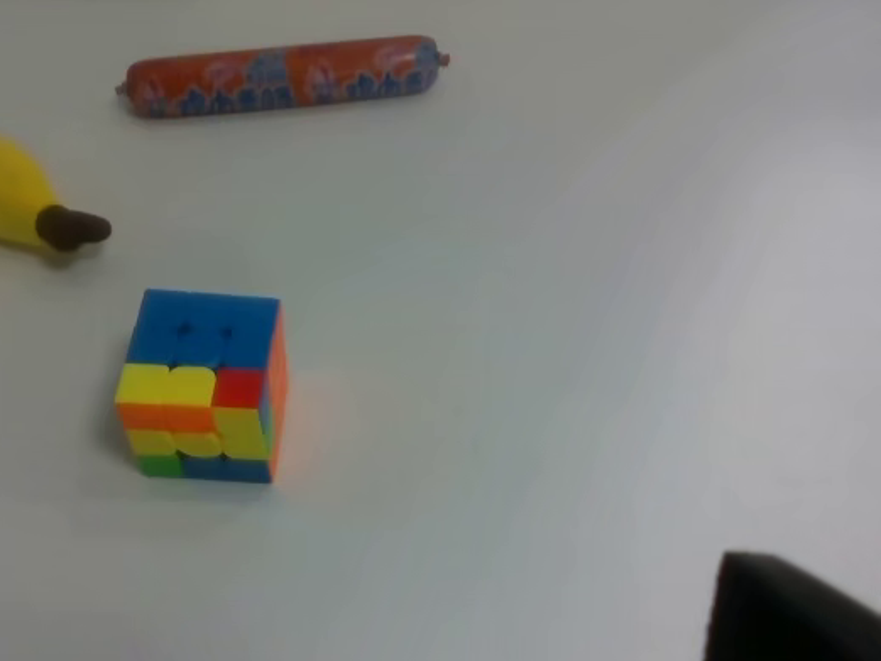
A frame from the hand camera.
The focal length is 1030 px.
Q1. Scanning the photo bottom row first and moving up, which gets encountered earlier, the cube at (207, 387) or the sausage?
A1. the cube

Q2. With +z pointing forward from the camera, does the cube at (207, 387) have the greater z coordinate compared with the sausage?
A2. no

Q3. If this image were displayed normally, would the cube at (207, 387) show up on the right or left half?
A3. left

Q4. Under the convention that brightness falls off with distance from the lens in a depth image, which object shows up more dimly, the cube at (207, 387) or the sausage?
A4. the sausage

